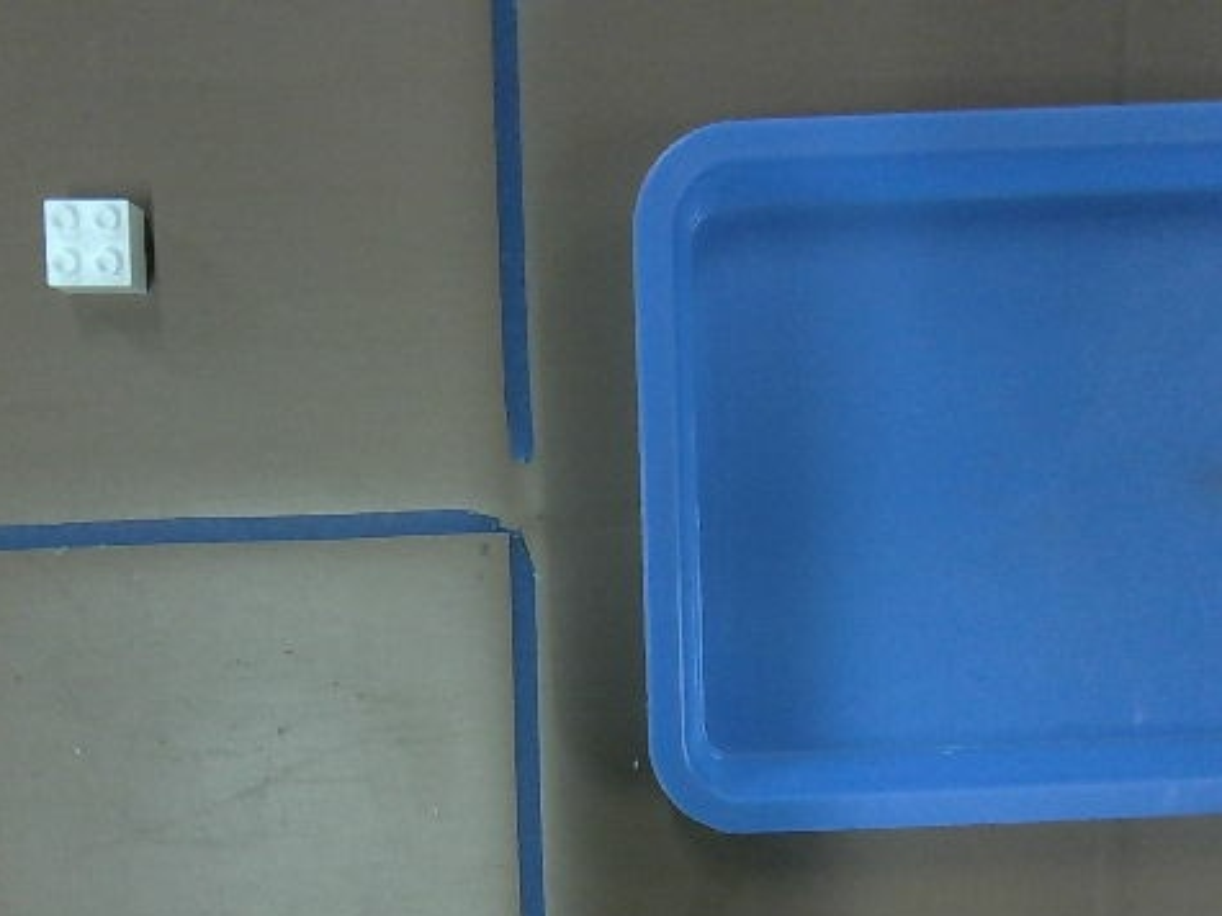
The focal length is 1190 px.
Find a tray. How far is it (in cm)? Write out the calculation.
Pixel: (996, 374)
Edge pixels: (989, 115), (1010, 820)
Size in pixels = √((1010 − 989)² + (820 − 115)²) = 705 px
Actual size ≈ 26.3 cm
Distance = focal length × actual size ÷ size in pixels = 1190 × 26.3 ÷ 705 = 44.4 cm
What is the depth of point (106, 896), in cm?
50.4
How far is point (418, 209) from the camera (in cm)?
46.6
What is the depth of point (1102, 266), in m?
0.47
